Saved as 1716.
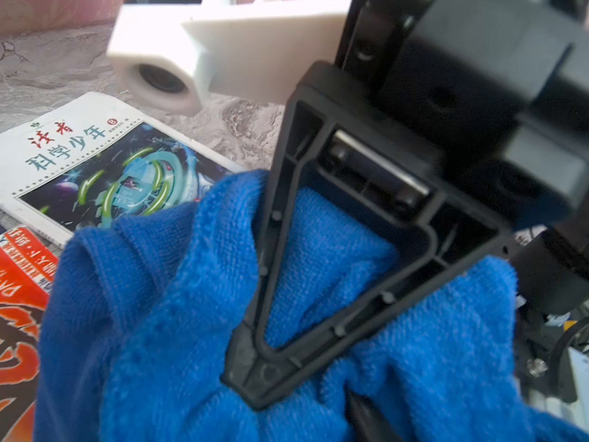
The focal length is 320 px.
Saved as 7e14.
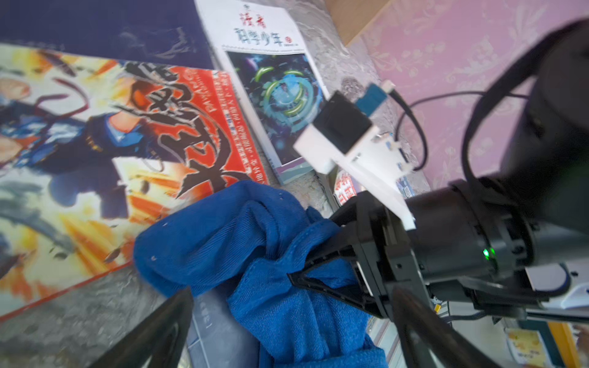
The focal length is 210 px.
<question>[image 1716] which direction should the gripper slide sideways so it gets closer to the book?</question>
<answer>Left.</answer>
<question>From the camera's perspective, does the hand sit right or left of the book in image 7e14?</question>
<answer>Right.</answer>
